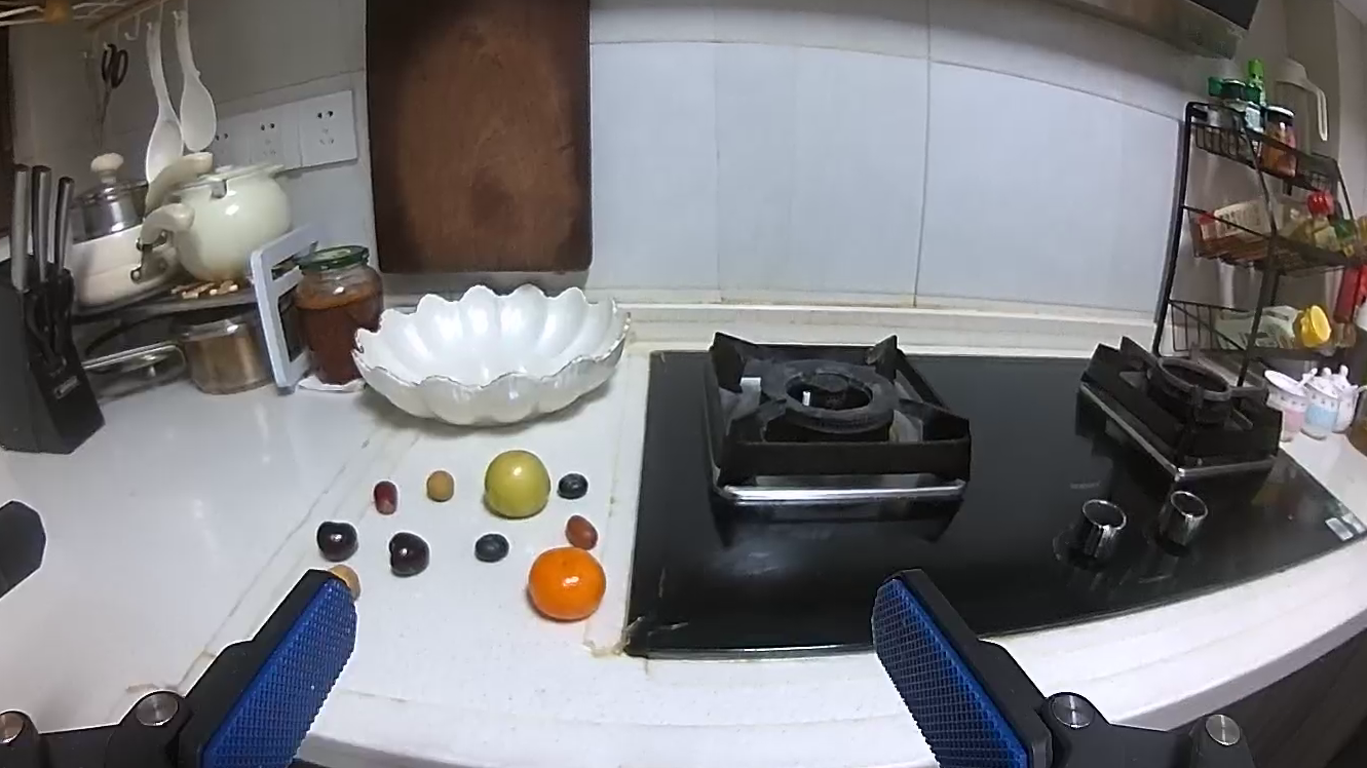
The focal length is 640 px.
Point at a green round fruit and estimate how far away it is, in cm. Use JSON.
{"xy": [516, 483], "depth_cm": 43.7}
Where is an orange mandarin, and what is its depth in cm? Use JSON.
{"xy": [567, 583], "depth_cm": 34.6}
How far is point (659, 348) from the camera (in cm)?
74.7
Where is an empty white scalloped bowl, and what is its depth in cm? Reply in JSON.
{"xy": [493, 352], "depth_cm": 72.2}
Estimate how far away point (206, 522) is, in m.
0.436
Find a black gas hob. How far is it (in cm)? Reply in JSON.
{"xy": [976, 489], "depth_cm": 44.5}
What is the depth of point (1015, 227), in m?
0.679
